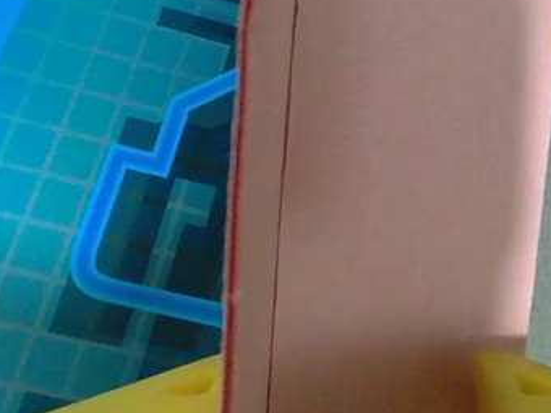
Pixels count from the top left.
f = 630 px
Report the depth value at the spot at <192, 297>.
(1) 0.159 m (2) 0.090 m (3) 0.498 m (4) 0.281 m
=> 3
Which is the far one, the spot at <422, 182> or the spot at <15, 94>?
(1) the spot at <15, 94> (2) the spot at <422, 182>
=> 1
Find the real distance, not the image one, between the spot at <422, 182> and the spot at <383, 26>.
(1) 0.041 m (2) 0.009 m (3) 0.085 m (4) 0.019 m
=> 4
